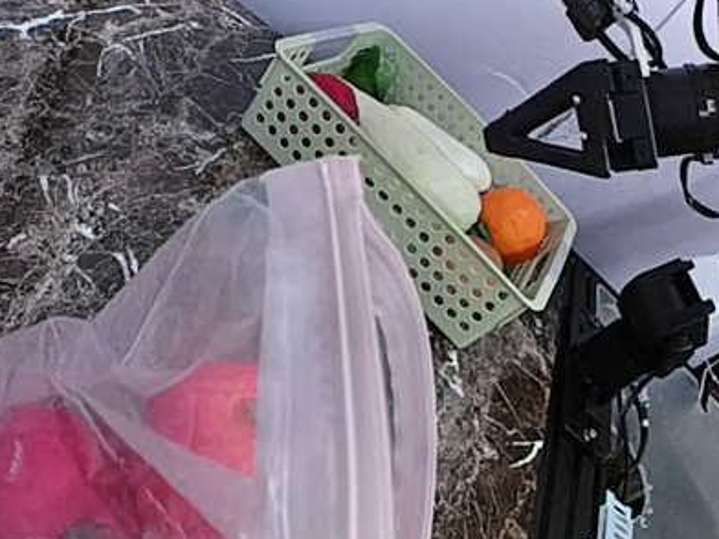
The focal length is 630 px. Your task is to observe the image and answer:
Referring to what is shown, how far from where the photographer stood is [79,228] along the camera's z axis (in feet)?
1.199

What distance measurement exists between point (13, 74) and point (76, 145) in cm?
8.2

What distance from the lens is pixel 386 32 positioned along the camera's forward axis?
622 mm

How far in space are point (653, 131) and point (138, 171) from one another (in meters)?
0.338

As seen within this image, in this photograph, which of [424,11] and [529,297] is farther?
[424,11]

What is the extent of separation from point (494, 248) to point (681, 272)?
178mm

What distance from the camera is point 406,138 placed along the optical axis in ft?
1.801

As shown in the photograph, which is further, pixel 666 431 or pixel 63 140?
pixel 666 431

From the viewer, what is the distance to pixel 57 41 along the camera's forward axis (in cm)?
44.8

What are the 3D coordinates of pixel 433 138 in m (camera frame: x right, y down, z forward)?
(0.072, -0.127, 0.599)

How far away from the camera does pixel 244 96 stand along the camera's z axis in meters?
0.554

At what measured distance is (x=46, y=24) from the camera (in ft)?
1.480

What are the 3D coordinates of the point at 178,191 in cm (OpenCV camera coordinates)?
(-12.9, -5.6, 43.5)

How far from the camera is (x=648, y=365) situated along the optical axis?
533 millimetres

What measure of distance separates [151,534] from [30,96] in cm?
34.3

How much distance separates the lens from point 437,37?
0.691 metres

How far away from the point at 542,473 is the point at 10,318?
408 mm

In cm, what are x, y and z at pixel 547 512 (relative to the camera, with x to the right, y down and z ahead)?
(15.0, 19.4, 46.1)

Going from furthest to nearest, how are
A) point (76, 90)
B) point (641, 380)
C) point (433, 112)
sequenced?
1. point (433, 112)
2. point (641, 380)
3. point (76, 90)

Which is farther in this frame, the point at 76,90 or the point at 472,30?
the point at 472,30

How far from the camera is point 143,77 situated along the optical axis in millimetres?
487

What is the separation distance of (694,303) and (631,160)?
0.235 metres

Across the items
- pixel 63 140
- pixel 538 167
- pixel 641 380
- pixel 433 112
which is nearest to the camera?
pixel 63 140
